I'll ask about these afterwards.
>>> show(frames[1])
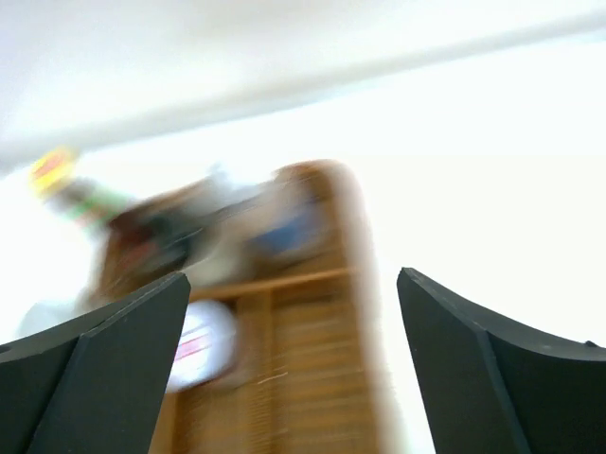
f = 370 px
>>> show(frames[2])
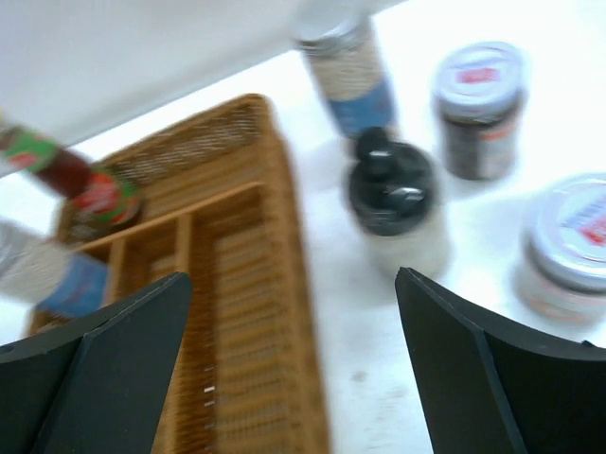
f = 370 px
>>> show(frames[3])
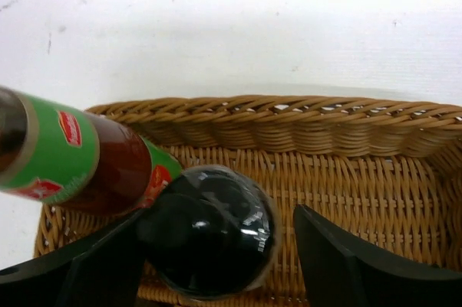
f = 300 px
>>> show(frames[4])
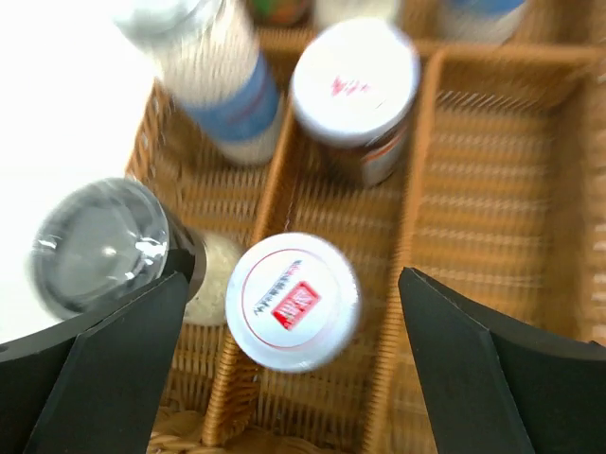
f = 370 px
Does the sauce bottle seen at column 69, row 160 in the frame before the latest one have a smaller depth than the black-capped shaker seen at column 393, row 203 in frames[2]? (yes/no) Yes.
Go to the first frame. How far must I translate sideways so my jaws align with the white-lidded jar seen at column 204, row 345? 72 mm left.
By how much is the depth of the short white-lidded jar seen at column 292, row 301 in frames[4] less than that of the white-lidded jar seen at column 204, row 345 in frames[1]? 119 mm.
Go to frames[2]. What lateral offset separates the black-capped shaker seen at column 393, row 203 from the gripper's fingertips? 57 mm right.
